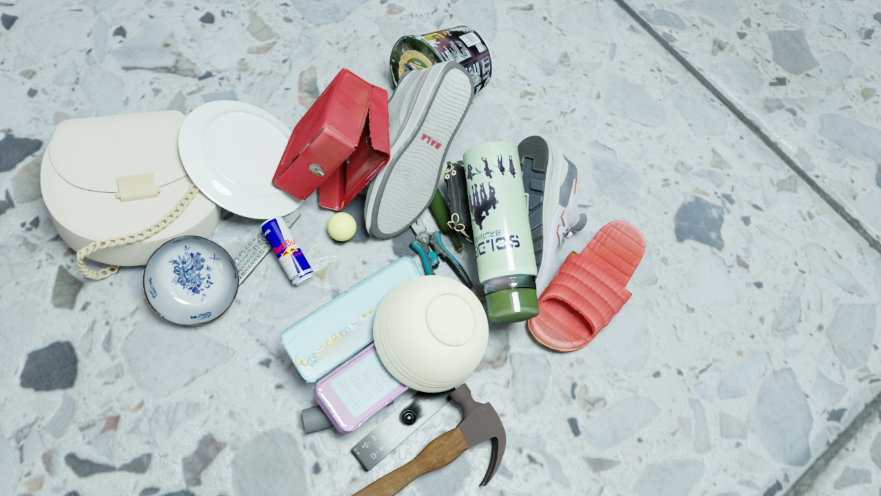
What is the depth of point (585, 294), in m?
0.862
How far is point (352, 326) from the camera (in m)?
0.781
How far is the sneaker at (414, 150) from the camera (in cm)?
89.3
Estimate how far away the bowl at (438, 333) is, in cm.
78.1
